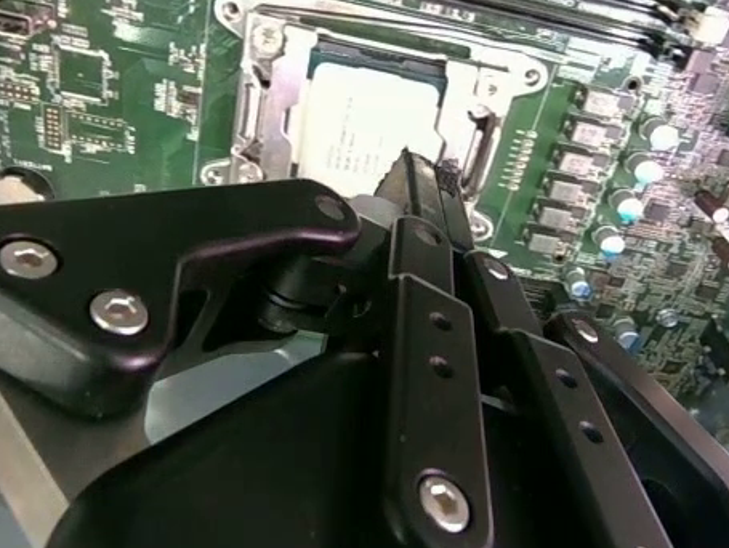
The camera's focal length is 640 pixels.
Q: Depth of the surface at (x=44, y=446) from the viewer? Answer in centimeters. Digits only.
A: 6.7
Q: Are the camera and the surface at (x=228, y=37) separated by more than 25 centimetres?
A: no
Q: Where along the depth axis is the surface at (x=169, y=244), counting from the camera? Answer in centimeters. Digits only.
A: 8.6
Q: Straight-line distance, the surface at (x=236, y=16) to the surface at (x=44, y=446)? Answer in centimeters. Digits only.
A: 15.2
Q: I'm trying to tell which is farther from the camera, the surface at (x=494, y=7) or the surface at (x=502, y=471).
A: surface at (x=494, y=7)
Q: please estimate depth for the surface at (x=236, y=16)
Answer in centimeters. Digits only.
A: 18.6
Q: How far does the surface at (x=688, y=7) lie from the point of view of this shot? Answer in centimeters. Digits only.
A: 17.3
